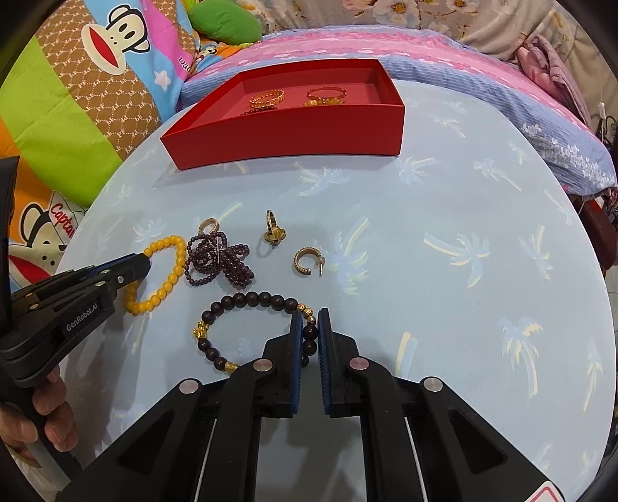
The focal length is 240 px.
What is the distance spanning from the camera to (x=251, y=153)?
0.210 metres

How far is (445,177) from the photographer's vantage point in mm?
173

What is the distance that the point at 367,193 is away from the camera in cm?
17.3

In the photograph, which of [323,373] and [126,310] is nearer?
[323,373]

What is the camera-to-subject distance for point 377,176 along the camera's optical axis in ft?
0.597

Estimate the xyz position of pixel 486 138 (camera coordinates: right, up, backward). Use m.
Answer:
(0.215, 0.148, -0.203)

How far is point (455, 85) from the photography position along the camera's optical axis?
0.312 meters

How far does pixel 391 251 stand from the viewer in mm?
145

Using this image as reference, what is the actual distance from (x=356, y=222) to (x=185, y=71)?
25.61 inches

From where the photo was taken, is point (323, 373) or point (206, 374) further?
point (206, 374)

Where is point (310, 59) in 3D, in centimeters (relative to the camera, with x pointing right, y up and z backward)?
(0.1, 40.5, -35.7)

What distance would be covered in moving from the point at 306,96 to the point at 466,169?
9.88 inches

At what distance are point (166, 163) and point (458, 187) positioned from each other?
0.333 m

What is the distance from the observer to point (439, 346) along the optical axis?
11.0cm

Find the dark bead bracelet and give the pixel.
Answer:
(247, 299)

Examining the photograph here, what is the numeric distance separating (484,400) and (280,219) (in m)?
0.177

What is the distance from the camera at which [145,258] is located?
0.518 feet

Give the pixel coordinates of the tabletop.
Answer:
(444, 216)

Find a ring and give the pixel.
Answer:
(274, 228)
